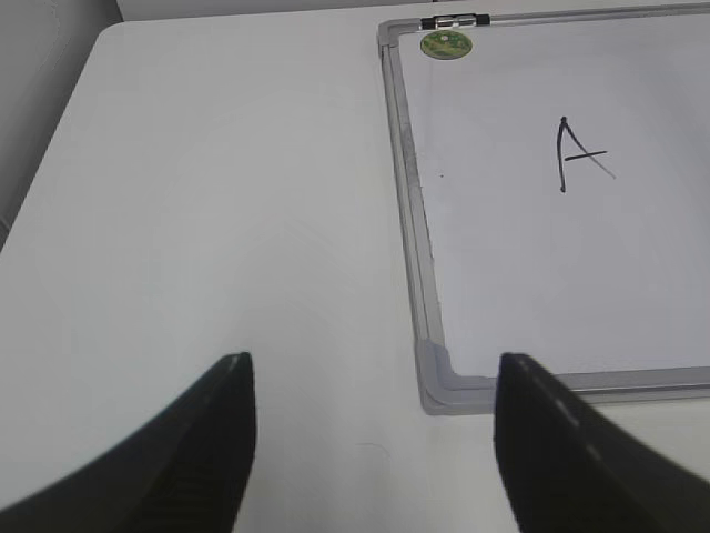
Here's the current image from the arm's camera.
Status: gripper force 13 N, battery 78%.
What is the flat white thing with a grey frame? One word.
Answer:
Whiteboard
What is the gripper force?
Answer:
The gripper force is 13 N.
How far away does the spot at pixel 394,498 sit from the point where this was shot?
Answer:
The spot at pixel 394,498 sits about 0.312 m away.
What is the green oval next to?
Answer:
The green oval is next to a black marker at the top of the whiteboard.
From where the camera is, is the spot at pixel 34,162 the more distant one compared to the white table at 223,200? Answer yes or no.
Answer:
yes
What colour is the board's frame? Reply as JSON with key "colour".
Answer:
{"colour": "grey"}
